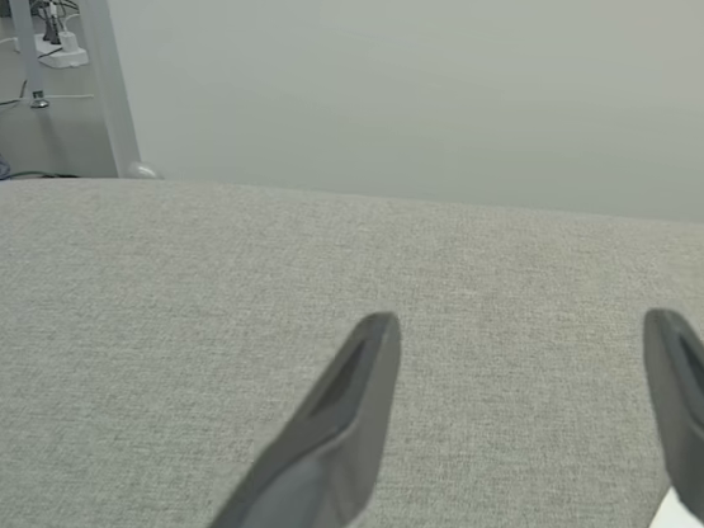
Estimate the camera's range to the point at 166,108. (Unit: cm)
69.1 cm

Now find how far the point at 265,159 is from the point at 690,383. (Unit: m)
0.646 m

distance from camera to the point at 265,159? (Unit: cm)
69.7 cm

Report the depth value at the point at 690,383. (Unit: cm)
7.8 cm

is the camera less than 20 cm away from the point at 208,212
no

